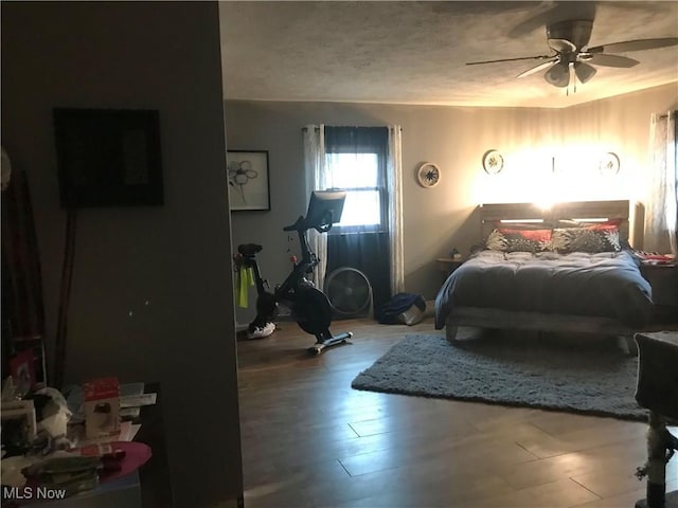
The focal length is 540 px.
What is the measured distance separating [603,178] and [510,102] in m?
1.37

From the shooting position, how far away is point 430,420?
3.14m

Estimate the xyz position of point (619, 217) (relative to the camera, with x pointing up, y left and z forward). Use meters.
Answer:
(0.40, -3.03, 5.79)

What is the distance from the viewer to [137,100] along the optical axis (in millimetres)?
2043

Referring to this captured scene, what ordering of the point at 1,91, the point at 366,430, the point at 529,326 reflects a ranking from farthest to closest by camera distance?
the point at 529,326 > the point at 366,430 > the point at 1,91

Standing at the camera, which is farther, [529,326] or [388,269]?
[388,269]

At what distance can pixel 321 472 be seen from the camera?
2.58m

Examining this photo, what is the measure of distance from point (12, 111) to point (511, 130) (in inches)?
222

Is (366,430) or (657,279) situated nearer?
(366,430)

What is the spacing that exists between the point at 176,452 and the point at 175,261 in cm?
80

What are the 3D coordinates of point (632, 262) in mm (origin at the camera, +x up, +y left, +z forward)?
(-81, -2641, 4812)

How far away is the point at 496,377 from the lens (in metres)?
3.78

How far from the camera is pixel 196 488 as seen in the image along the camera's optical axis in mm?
2260

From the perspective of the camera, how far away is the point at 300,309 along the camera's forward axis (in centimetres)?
474

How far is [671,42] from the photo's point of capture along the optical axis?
335 centimetres

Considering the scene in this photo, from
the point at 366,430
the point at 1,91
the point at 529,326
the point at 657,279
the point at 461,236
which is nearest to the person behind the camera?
the point at 1,91

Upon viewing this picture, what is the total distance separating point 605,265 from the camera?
4.43 metres

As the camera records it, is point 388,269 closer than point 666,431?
No

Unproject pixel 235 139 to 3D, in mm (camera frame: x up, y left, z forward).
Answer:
(1177, 1057, 5484)

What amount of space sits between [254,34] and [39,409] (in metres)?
2.59

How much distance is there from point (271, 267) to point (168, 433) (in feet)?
11.7

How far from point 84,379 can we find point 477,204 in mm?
5215

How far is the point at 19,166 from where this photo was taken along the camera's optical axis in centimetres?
193
